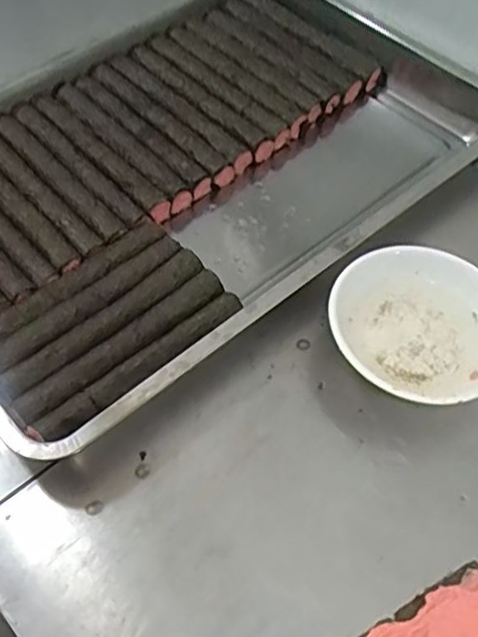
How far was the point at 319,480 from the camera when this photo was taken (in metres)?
0.48

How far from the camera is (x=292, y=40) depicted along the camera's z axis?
0.74 meters

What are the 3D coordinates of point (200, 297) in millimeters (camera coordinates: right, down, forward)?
(-33, -17, 532)

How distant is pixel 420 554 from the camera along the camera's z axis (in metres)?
0.45

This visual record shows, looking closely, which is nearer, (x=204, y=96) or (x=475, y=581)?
(x=475, y=581)

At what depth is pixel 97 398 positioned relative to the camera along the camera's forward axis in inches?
18.55

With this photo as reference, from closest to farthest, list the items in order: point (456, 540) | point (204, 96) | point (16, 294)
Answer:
1. point (456, 540)
2. point (16, 294)
3. point (204, 96)

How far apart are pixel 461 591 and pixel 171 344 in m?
0.28

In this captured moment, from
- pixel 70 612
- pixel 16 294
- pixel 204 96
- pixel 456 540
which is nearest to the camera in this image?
pixel 70 612

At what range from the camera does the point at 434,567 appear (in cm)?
44.7

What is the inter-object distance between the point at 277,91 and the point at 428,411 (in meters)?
0.37

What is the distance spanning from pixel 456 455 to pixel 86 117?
46.9cm

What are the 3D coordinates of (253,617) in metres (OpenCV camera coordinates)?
(0.011, 0.205, 0.417)

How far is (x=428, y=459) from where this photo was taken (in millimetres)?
495

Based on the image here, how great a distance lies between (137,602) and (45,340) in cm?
21.5

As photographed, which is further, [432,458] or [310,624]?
[432,458]

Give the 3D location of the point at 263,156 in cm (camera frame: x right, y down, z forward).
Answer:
(2.3, -16.1, 65.3)

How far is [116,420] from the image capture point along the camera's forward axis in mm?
444

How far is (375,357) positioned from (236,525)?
0.588 feet

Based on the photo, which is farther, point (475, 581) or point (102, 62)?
point (102, 62)

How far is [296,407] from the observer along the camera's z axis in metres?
0.51

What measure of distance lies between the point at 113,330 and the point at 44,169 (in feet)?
0.64

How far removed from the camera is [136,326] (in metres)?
0.51
